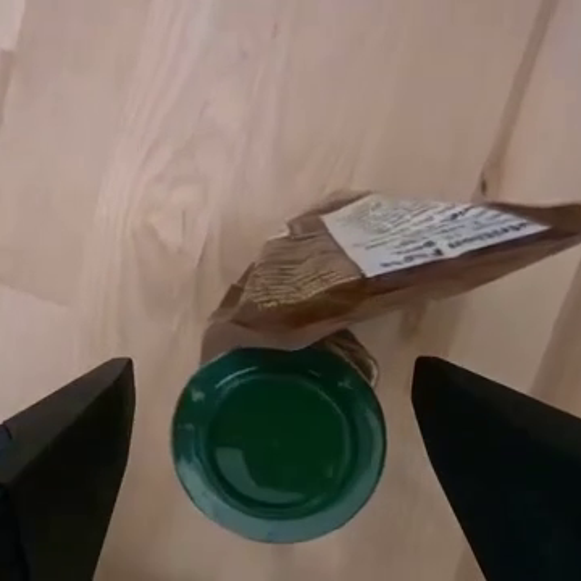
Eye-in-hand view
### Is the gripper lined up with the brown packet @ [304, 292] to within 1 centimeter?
no

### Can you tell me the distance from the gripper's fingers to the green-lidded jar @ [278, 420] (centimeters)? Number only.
1.0

